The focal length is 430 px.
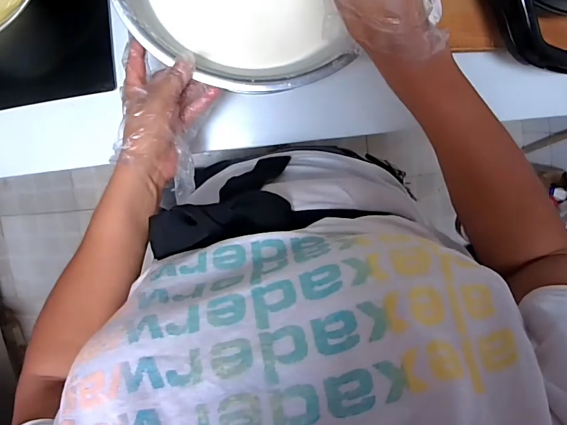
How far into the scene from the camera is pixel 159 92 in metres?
0.337

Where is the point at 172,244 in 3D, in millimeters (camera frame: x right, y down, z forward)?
(-77, 23, 289)

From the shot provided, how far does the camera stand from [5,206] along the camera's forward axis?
1.239 m

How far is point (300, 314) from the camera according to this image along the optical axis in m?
0.196

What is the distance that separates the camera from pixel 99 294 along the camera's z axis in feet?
0.995

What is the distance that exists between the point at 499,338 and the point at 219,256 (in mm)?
169

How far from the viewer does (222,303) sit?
8.37 inches

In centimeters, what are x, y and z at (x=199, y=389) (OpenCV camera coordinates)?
(-3.5, 8.1, 17.8)

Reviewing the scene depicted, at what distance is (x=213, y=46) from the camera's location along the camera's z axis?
40.6 cm

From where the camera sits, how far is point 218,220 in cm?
28.2

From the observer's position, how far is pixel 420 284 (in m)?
0.192

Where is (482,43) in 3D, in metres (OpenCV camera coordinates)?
(0.253, -0.193, 0.451)

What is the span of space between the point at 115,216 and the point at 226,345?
0.177 metres

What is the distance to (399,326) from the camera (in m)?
0.181
